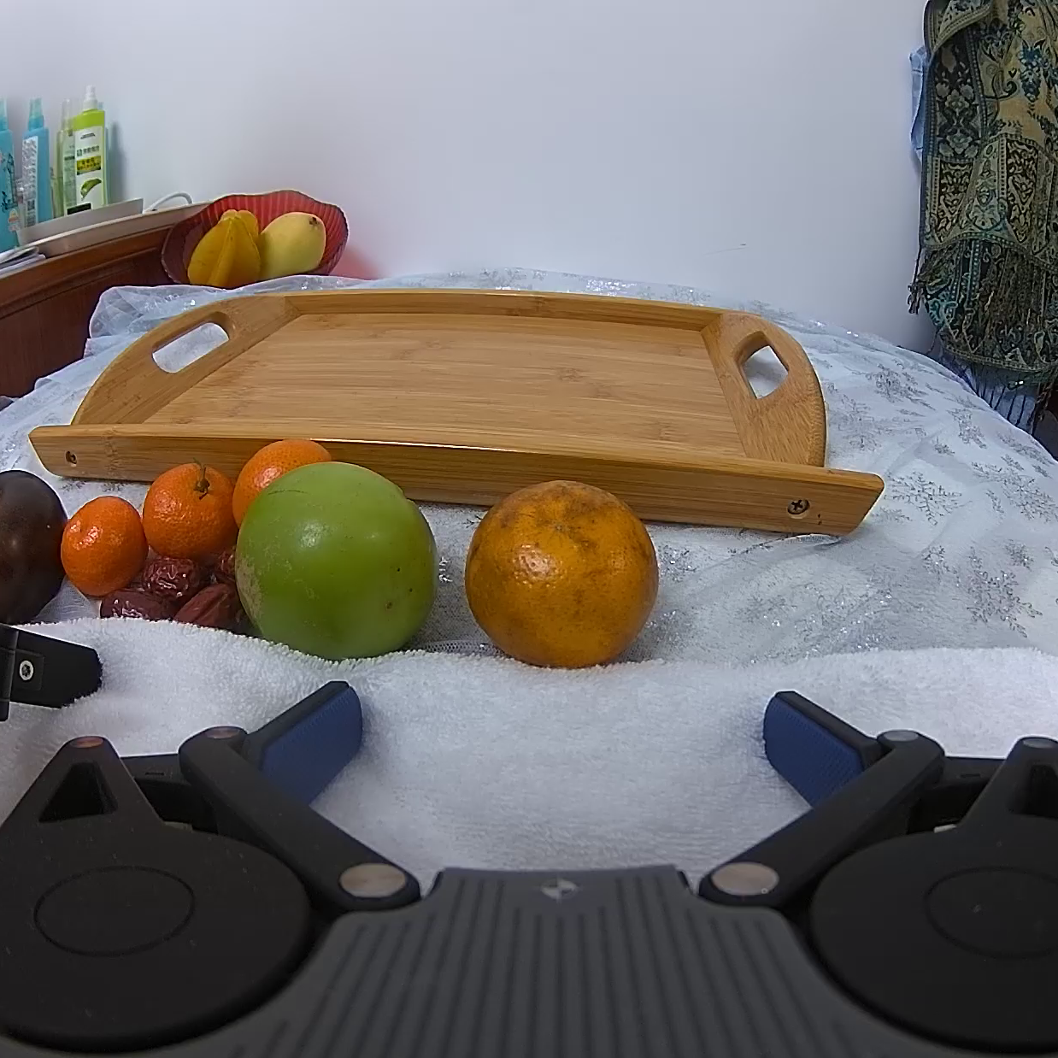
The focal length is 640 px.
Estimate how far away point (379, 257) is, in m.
0.742
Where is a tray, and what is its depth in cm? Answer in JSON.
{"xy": [462, 394], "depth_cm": 30.1}
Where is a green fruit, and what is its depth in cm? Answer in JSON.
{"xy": [334, 549], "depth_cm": 15.0}
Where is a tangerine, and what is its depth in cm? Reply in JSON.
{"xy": [561, 572], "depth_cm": 15.5}
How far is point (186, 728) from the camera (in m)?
0.124
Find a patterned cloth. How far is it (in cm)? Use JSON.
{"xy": [1022, 248], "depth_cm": 50.6}
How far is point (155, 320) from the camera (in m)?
0.469
